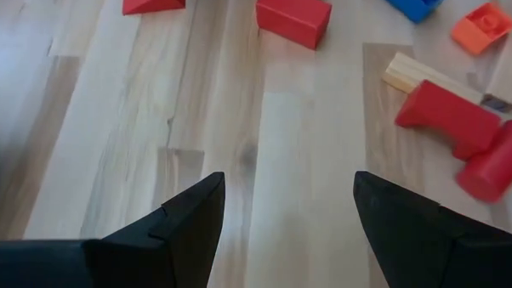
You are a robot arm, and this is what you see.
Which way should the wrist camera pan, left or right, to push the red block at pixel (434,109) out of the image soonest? Left.
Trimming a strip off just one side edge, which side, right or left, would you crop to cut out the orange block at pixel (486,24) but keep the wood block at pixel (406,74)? Right.
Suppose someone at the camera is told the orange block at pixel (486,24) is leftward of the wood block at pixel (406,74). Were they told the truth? No.
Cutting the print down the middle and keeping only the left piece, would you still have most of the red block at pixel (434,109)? No.
